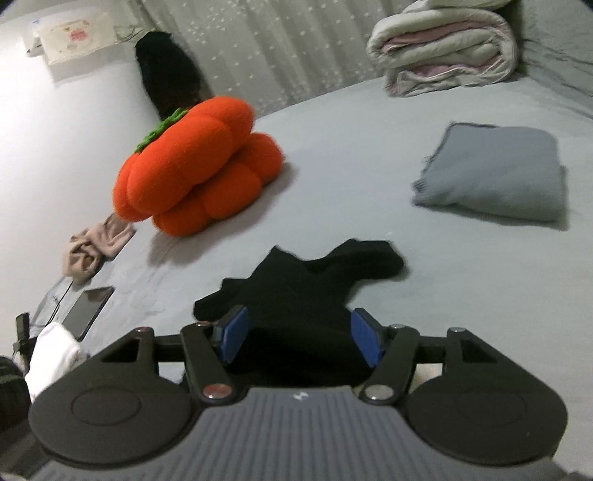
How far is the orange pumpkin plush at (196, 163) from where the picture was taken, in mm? about 444 mm
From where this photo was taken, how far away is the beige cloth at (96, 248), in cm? about 73.3 cm
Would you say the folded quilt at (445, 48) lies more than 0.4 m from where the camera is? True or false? true
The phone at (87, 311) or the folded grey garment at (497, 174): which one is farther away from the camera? the phone
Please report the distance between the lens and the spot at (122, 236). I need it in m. about 0.783 m
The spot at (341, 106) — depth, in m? about 0.920 m
